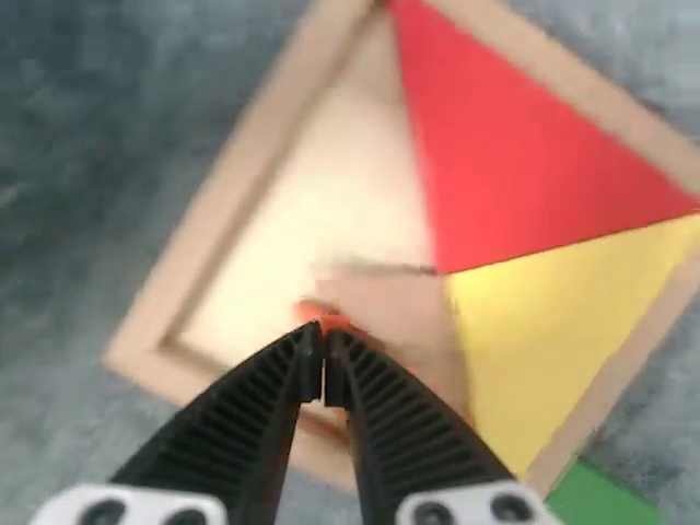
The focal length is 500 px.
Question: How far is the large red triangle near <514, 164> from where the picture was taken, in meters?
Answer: That's 0.121 m.

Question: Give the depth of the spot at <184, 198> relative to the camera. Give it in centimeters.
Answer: I'd say 12.3 cm.

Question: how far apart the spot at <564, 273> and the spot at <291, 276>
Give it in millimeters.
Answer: About 69 mm apart.

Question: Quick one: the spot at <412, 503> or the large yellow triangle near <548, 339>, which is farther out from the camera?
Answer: It would be the large yellow triangle near <548, 339>.

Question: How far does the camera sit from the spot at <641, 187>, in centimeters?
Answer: The camera is 12.2 cm from the spot at <641, 187>.

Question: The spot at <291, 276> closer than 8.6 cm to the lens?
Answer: nope

